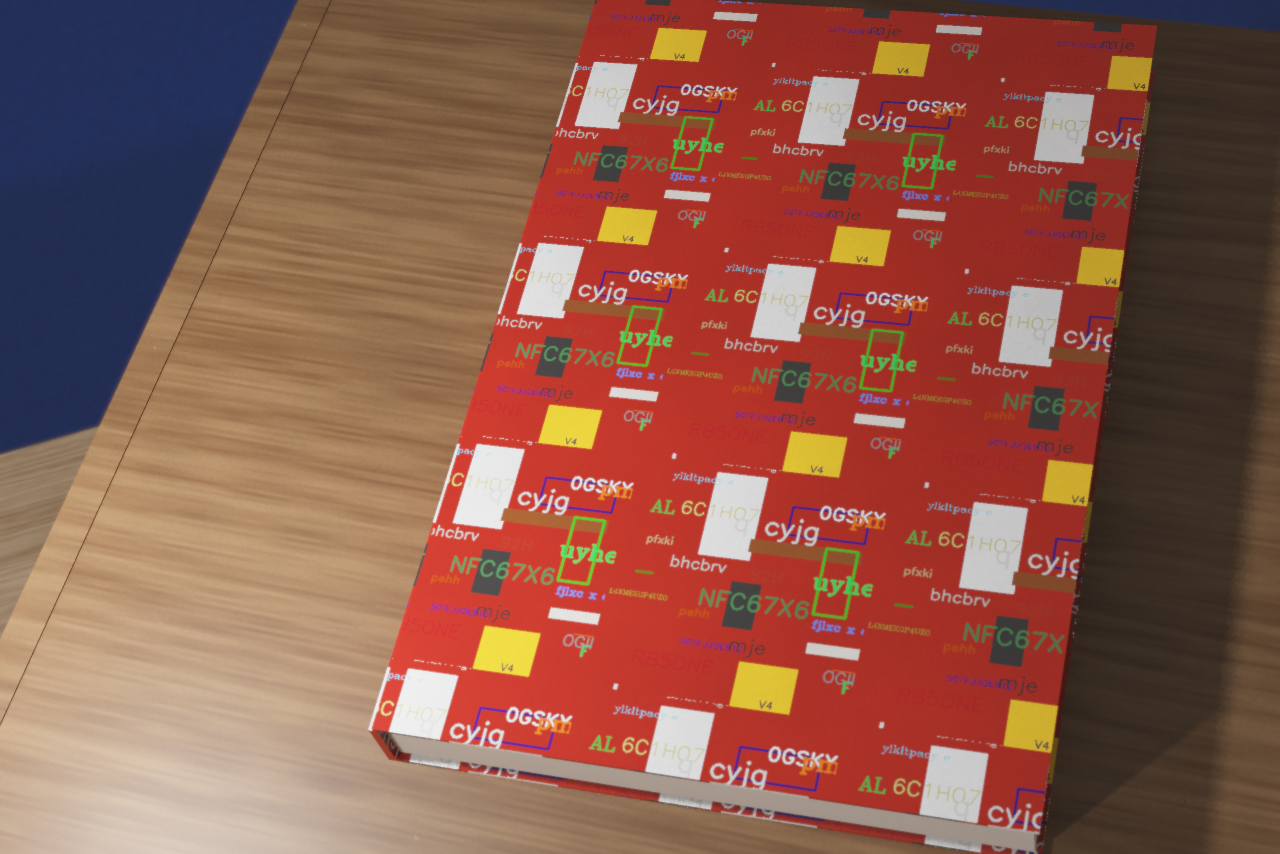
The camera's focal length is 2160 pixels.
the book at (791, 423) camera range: 51.0 centimetres
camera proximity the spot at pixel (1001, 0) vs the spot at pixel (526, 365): the spot at pixel (526, 365)
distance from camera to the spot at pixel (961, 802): 45.5 centimetres
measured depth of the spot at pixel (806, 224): 54.0 centimetres
